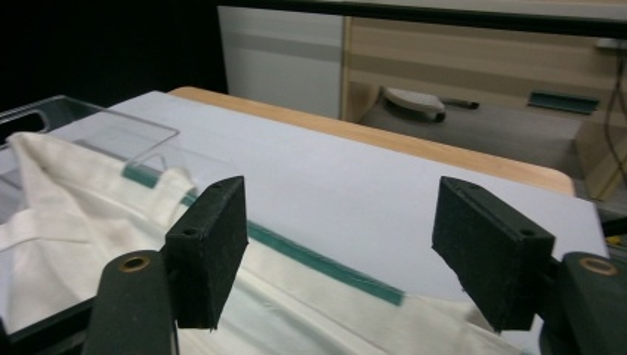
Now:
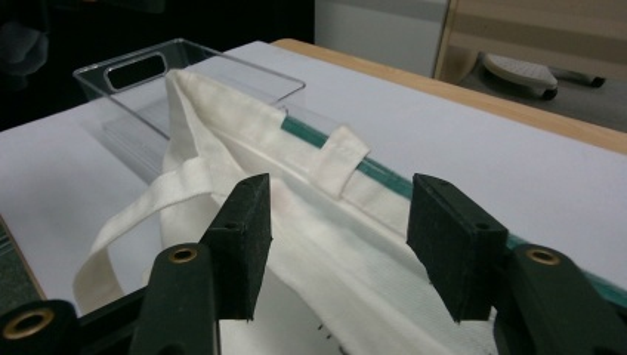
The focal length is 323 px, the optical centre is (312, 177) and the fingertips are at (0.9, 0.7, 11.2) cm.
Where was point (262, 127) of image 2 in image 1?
[106, 177]
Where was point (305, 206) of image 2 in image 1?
[148, 239]
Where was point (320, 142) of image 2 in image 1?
[152, 184]
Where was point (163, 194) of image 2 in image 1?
out of view
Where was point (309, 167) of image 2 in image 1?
[146, 206]
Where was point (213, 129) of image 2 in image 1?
[63, 182]
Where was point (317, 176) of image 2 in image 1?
[152, 213]
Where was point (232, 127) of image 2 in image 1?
[81, 179]
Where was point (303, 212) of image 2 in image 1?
[147, 244]
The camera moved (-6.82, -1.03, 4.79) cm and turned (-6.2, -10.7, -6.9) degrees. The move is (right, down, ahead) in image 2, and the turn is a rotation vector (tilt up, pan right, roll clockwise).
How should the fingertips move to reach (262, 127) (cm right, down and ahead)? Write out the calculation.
In image 1: (106, 177)
Lens distortion: small
Corrected for the turn = (106, 177) rotated by (6.2, 10.7, 6.9) degrees = (184, 124)
Parallax in x = 184 - 262 = -78 px
Pixels from centre = 184 - 312 = -128 px
Depth = (focal length * move right - pixels from centre * move ahead) / parallax = (323 * (-6.82) - (-128) * 4.79) / (-78) = (-2202.86 - (-613.12)) / (-78) = -1589.74 / (-78) = 20.4 cm
Right of the camera = (x - centre x) * depth / focal length = (262 - 312) * 20.4 / 323 = -3.2 cm
Down from the camera = (y - centre y) * depth / focal length = (127 - 177) * 20.4 / 323 = -3.2 cm
From the fingertips = (right, down, depth) - fingertips = (-3.2, -3.2, 20.4) - (0.9, 0.7, 11.2) = (-4.1, -3.9, 9.2) cm
Between the fingers? no
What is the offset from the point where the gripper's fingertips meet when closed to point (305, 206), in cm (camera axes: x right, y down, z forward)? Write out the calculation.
In image 1: (148, 239)
Lens distortion: small
Corrected for the turn = (148, 239) rotated by (6.2, 10.7, 6.9) degrees = (216, 185)
Parallax in x = 216 - 305 = -89 px
Pixels from centre = 216 - 312 = -96 px
Depth = (focal length * move right - pixels from centre * move ahead) / parallax = (323 * (-6.82) - (-96) * 4.79) / (-89) = (-2202.86 - (-459.84)) / (-89) = -1743.02 / (-89) = 19.6 cm
Right of the camera = (x - centre x) * depth / focal length = (305 - 312) * 19.6 / 323 = -0.4 cm
Down from the camera = (y - centre y) * depth / focal length = (206 - 177) * 19.6 / 323 = 1.8 cm
From the fingertips = (right, down, depth) - fingertips = (-0.4, 1.8, 19.6) - (0.9, 0.7, 11.2) = (-1.3, 1.1, 8.4) cm
Between the fingers? no
